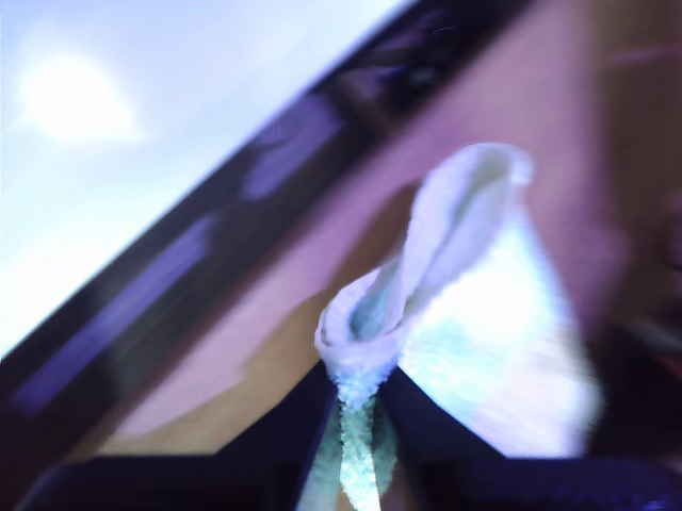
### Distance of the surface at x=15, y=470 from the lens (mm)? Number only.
119

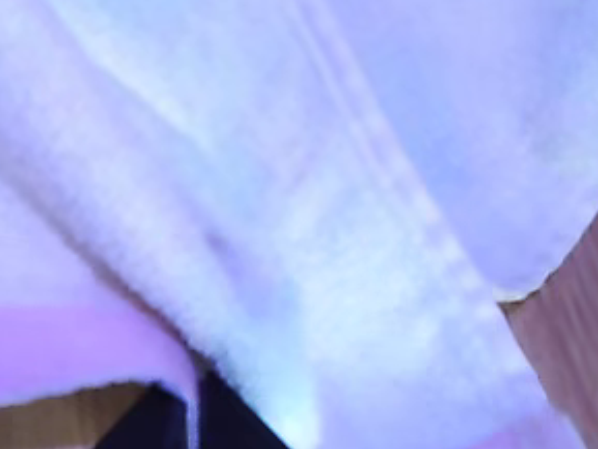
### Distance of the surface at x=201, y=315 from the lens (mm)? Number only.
132

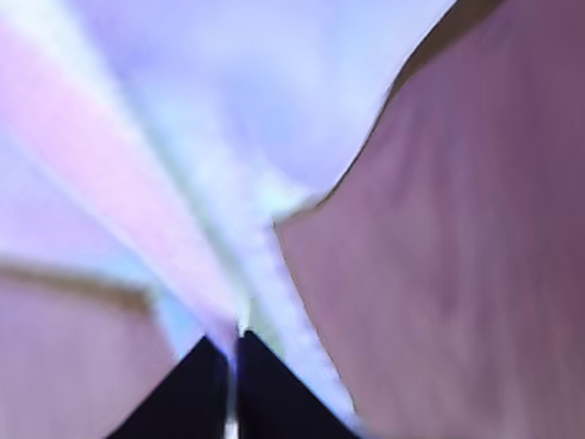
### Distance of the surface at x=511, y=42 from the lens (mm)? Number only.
281

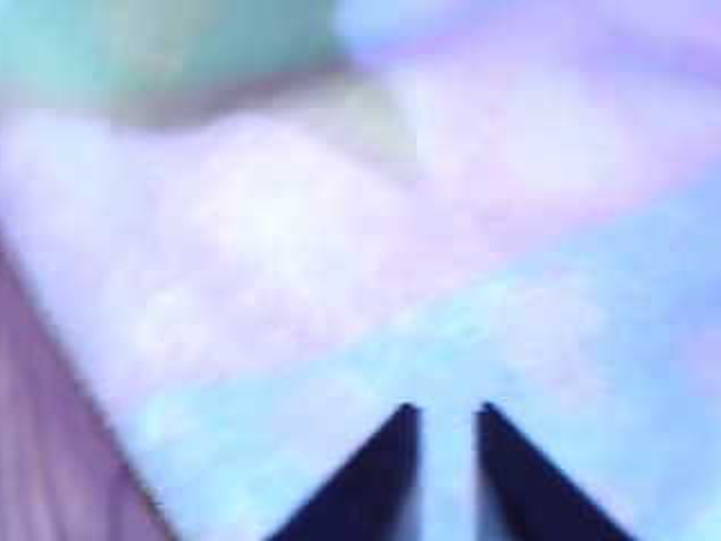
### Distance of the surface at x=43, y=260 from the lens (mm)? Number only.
209

